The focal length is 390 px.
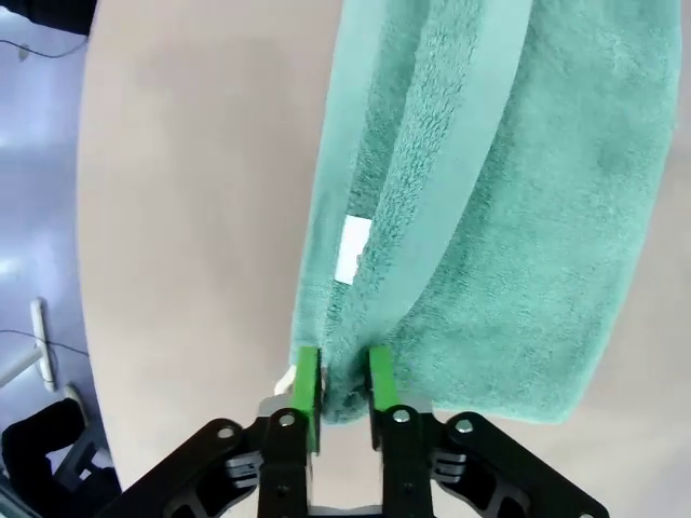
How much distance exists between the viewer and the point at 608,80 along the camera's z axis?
0.448 feet

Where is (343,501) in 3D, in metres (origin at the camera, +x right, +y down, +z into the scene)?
(0.000, 0.162, 0.237)

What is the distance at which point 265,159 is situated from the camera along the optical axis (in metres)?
0.174

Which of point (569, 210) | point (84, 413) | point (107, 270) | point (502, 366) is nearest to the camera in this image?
point (569, 210)

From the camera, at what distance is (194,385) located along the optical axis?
0.221 metres

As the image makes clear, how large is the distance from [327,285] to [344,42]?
0.368 feet

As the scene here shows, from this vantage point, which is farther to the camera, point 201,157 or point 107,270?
point 107,270

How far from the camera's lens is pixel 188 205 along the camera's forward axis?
0.610 feet

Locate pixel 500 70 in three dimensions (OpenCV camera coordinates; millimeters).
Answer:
(62, -77, 132)

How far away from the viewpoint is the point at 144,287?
0.205 meters

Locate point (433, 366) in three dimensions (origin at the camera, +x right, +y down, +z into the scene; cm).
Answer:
(4.4, 4.9, 18.3)

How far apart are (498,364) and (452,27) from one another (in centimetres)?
15.4

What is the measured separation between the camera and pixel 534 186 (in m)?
0.159

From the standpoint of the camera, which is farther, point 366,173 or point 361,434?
point 361,434

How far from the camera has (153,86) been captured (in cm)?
16.9

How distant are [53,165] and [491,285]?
155.0cm

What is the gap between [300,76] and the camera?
0.160 m

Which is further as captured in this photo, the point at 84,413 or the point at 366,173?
the point at 84,413

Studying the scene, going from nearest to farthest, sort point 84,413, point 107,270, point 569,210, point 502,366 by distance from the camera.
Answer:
point 569,210
point 502,366
point 107,270
point 84,413

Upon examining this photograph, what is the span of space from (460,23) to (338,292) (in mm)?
132

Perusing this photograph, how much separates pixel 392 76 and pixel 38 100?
160.0 cm

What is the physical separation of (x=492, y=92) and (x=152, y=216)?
6.85 inches

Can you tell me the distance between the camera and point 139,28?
0.160 meters
